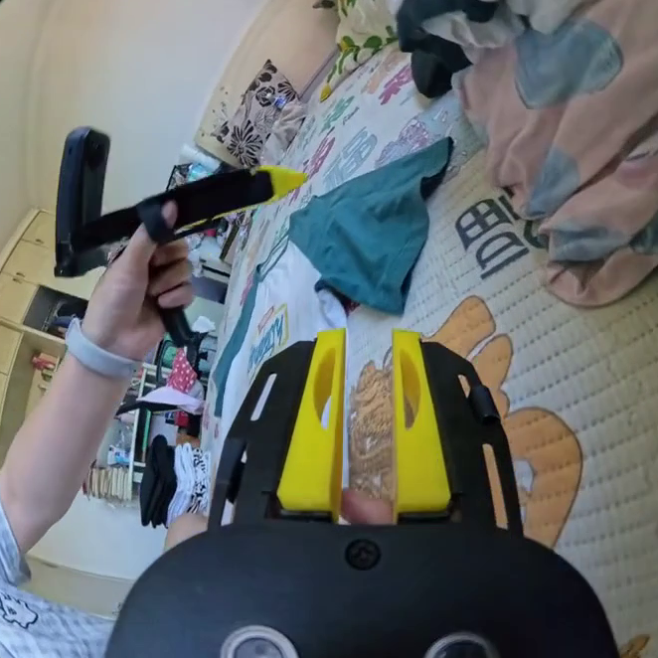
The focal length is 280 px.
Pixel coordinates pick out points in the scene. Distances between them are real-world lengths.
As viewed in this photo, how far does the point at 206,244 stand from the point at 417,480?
2462 mm

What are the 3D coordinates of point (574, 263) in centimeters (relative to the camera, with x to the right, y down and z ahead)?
(12.2, -3.5, 10.4)

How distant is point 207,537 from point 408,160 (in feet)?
1.066

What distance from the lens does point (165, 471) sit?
0.705m

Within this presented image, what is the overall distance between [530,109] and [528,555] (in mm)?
170

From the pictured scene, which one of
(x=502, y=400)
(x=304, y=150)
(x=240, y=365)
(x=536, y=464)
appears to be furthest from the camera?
(x=304, y=150)

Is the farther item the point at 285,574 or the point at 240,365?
the point at 240,365

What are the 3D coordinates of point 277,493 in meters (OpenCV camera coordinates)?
(-0.014, 0.040, 0.061)

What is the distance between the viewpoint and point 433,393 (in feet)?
0.270

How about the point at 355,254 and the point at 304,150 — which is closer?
the point at 355,254

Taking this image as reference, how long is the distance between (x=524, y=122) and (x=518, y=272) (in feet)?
0.281

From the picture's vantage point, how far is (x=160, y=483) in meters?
0.681

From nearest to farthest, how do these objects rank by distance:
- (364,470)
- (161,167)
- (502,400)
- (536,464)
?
(536,464), (502,400), (364,470), (161,167)

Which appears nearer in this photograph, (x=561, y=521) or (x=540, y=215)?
(x=561, y=521)

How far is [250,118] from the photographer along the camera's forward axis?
1.351 m

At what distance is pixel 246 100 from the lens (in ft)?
4.257

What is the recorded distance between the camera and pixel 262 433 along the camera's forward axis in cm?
7.6

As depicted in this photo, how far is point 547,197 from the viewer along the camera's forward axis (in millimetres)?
107

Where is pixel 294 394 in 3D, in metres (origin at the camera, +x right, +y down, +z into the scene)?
(-0.011, 0.020, 0.088)

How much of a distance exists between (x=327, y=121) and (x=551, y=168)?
763 millimetres

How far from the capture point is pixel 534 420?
0.109m

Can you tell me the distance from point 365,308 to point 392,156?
19.7 centimetres

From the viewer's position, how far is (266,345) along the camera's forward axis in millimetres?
482
